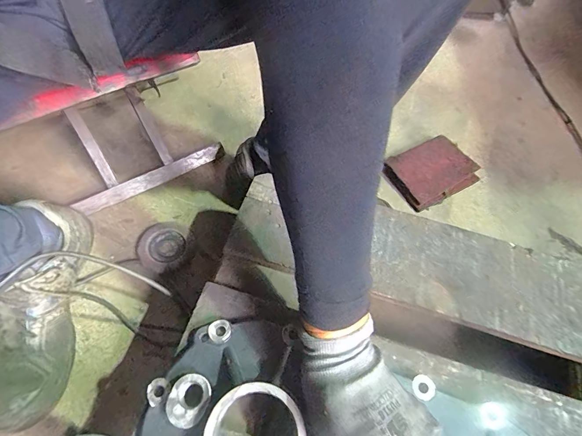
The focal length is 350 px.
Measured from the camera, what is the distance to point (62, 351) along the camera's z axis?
456 mm

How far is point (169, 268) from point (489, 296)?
0.447 metres

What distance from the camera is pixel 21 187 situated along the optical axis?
0.594 meters

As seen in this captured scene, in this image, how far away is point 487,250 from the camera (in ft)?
1.452

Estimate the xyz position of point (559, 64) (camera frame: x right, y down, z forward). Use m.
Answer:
(0.668, -0.383, 0.868)

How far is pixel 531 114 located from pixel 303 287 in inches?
29.90

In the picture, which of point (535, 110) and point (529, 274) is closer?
point (529, 274)

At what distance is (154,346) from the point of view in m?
0.493

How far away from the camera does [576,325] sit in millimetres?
400

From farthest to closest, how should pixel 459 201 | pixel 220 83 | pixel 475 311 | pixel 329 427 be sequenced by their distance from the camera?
1. pixel 220 83
2. pixel 459 201
3. pixel 475 311
4. pixel 329 427

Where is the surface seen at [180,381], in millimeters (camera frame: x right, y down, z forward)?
(-103, 153, 327)

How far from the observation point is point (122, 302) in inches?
20.50

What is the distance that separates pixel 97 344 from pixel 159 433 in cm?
22.8

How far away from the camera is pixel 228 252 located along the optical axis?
1.408 feet

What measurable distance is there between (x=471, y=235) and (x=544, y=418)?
207 mm

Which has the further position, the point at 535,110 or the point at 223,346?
the point at 535,110

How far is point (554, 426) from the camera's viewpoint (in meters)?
0.353

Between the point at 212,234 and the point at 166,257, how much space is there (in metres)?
0.079

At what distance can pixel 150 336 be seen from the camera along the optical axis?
499 mm

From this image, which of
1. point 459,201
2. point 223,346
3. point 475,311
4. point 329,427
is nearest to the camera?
point 329,427

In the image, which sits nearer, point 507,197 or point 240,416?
point 240,416

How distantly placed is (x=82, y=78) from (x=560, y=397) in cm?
57.7

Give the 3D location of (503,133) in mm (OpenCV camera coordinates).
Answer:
(451, -178, 738)
